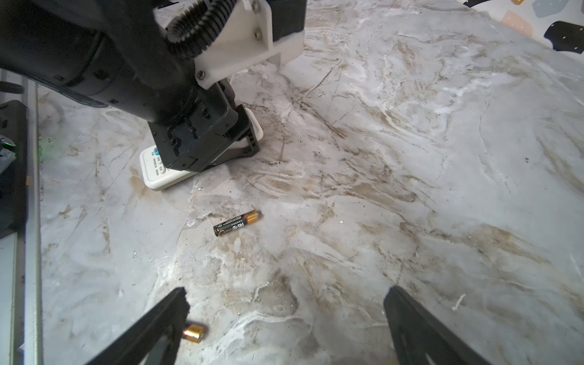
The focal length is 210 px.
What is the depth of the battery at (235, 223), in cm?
19.3
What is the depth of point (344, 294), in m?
0.176
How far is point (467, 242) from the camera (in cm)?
19.2
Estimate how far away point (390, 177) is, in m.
0.225
